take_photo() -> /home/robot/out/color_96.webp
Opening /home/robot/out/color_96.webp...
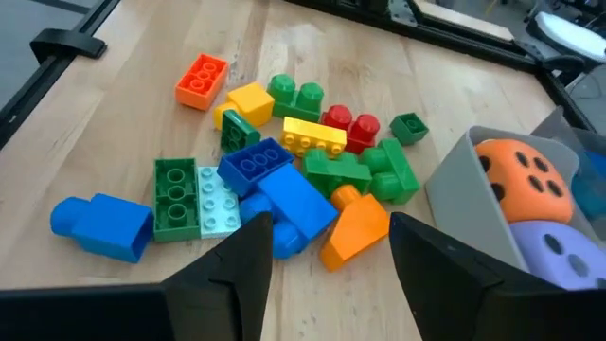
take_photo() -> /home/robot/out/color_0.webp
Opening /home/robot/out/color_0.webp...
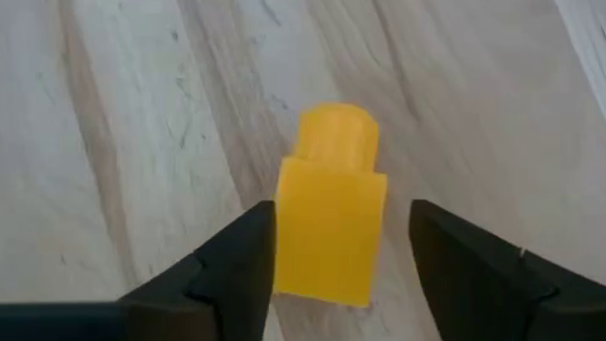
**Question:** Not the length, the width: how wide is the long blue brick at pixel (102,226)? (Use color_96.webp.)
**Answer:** about 4.1 cm

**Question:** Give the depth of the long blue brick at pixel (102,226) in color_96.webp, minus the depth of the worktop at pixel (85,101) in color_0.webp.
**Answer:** 4.9 cm

